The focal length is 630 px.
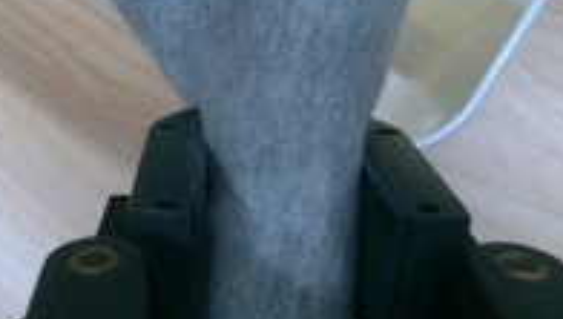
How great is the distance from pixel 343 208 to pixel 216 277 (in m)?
0.02

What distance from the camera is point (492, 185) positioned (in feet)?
0.73

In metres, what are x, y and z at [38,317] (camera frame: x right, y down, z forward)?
(-0.024, 0.016, 0.060)

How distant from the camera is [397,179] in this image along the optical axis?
0.09m

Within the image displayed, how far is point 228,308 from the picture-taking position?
85 millimetres

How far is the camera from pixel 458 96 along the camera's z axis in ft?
0.51

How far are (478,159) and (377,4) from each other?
14.6cm

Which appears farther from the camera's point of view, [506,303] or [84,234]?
[84,234]

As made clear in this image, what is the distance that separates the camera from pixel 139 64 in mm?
217

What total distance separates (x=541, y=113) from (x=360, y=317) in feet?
0.53

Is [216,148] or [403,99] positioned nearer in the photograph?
[216,148]

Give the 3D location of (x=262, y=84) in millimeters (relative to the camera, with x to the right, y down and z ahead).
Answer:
(-3, -10, 86)

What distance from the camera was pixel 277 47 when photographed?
85 millimetres

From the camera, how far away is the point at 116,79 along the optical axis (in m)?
0.22

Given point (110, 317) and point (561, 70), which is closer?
point (110, 317)

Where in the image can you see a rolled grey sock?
(274,102)

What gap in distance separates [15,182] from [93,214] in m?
0.03

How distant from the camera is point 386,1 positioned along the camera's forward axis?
0.09m
